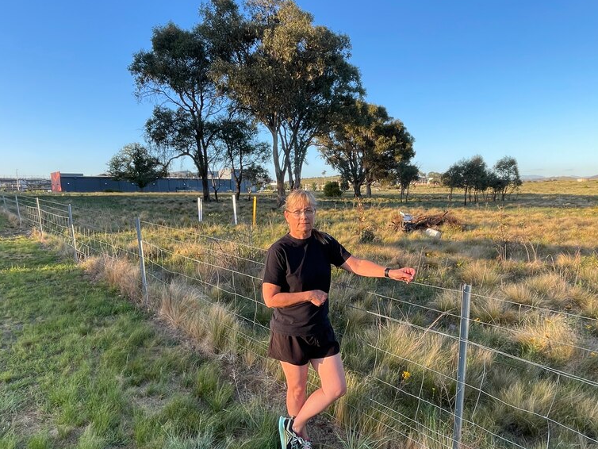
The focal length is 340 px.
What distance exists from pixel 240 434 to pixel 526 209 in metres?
27.5

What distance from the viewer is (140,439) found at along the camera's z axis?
2368mm

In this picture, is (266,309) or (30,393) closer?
(30,393)

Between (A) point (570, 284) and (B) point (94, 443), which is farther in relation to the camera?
(A) point (570, 284)

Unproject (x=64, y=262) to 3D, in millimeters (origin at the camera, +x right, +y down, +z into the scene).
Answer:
(-5222, 865, 7545)

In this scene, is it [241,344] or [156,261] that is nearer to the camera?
[241,344]

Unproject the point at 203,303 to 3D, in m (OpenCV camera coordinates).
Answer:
(-1.35, 1.12, 4.74)

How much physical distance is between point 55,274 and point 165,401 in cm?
528

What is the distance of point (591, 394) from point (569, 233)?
1201 centimetres

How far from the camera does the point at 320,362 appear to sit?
7.02 feet

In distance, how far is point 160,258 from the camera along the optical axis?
7.71 m

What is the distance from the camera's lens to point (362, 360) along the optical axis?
344 centimetres

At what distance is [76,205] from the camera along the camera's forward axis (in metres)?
23.2

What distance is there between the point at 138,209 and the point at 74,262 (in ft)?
49.2

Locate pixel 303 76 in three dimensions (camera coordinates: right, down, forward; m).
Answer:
(0.25, -8.16, 18.93)

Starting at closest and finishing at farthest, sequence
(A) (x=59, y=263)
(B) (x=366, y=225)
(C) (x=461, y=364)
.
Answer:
(C) (x=461, y=364)
(A) (x=59, y=263)
(B) (x=366, y=225)

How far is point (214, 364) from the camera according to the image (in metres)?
3.44

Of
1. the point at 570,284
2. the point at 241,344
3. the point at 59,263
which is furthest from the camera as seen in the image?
the point at 59,263

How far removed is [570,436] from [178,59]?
25.3 metres

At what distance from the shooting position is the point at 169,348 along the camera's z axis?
3820mm

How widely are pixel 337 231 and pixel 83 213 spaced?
548 inches

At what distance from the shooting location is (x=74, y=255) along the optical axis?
793 cm

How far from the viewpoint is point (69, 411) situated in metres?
2.65
